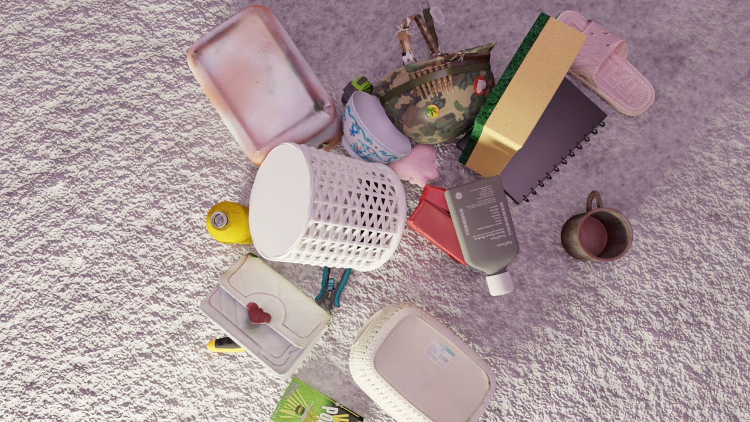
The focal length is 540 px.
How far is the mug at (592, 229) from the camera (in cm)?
93.3
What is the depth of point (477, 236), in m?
0.80
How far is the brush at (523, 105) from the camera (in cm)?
86.8
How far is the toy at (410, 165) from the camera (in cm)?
97.8
